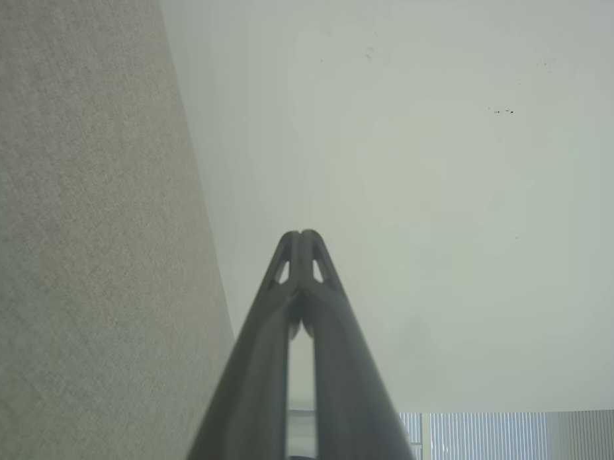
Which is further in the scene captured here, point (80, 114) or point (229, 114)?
point (229, 114)

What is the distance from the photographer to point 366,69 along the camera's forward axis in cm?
52.2

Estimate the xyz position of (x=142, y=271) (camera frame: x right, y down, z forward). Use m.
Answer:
(-0.126, 0.032, 0.251)

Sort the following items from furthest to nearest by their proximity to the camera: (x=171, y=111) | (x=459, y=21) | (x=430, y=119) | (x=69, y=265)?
(x=430, y=119), (x=459, y=21), (x=171, y=111), (x=69, y=265)

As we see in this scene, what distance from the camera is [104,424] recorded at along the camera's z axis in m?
0.21

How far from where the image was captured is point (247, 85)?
0.54 m

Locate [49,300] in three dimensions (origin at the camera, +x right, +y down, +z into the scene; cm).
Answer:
(-13.3, 3.7, 16.7)

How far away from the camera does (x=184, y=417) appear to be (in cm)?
33.0

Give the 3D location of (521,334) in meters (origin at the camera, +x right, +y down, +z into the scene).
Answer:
(0.571, 0.278, 0.847)

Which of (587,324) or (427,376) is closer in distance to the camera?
(587,324)

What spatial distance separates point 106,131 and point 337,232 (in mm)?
556

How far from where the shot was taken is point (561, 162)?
0.62 metres

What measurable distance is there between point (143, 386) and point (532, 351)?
978 millimetres

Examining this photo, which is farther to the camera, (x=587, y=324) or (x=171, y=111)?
(x=587, y=324)

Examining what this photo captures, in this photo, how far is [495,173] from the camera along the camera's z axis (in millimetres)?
633

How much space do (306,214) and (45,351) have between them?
0.55 meters

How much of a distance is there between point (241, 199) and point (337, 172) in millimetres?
207

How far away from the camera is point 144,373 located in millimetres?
257

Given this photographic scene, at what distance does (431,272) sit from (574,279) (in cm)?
35.0

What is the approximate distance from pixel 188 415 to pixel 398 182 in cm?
52.1

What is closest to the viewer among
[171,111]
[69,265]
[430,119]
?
[69,265]

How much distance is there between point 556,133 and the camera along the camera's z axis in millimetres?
584

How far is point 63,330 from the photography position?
0.18 m
